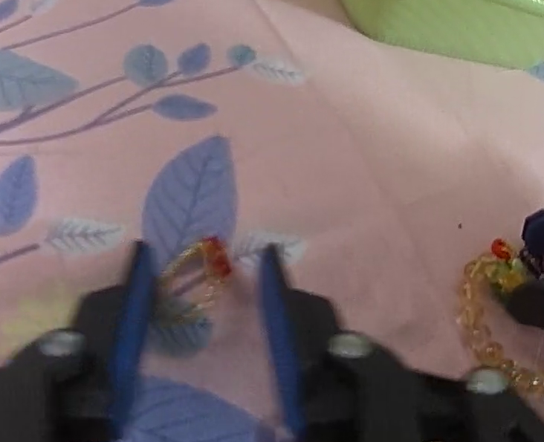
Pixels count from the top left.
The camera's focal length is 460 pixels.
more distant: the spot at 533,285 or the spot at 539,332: The spot at 539,332.
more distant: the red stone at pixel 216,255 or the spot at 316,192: The spot at 316,192.
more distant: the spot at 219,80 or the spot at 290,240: The spot at 219,80.
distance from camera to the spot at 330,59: 7.7 inches.
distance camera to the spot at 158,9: 7.4 inches.
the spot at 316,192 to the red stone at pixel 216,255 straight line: 1.7 inches.
